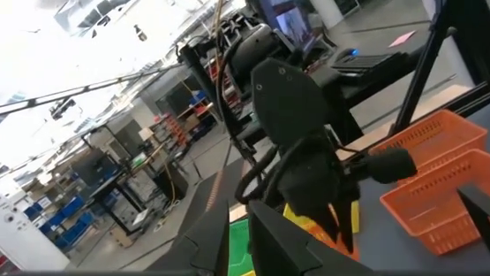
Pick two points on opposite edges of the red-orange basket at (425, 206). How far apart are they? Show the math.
Physical size ~ 12.1 cm
Edges: (432, 170), (469, 243)
Size in the image = sqrt((469 - 432)**2 + (243 - 170)**2) = 82 px
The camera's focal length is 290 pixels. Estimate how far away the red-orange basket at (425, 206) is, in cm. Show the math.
Distance = focal length * physical size / size in the image = 290 * 12.1 / 82 = 42.8 cm
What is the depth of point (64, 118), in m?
4.41
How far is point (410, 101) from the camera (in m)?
0.59
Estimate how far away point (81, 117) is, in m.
4.48
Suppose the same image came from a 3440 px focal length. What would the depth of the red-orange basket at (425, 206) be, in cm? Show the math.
Distance = focal length * physical size / size in the image = 3440 * 12.1 / 82 = 507.6 cm
